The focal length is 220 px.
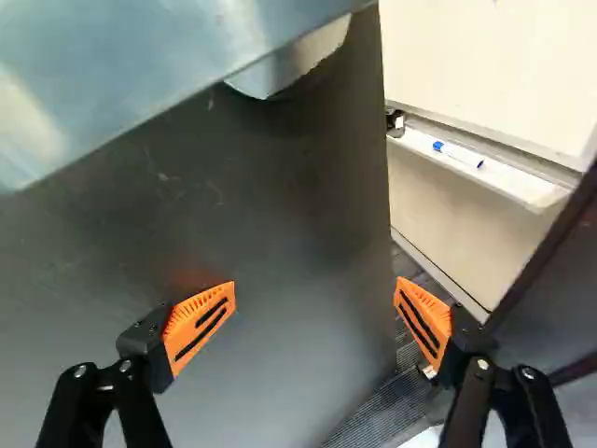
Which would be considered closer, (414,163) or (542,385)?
(542,385)

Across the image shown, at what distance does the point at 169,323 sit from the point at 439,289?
1.096 metres

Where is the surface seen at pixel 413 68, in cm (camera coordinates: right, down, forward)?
(25.7, -39.7, 53.1)

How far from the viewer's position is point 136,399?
8.9cm

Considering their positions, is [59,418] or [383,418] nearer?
[59,418]

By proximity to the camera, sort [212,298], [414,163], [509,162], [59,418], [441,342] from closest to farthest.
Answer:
[59,418]
[441,342]
[212,298]
[509,162]
[414,163]

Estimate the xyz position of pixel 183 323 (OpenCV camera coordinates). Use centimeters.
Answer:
(-7.1, 5.2, 12.8)

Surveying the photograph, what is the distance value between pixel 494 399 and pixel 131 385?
6.36 inches

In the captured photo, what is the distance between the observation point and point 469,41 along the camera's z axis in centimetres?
40.7

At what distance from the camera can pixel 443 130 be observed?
1.809 ft

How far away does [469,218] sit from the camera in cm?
74.1

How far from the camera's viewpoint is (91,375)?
0.320ft

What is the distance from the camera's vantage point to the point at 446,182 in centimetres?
76.0

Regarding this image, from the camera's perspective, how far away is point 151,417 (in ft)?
0.272

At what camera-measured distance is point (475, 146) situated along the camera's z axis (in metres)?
0.495

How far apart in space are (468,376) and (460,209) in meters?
0.814

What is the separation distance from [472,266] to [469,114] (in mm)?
576
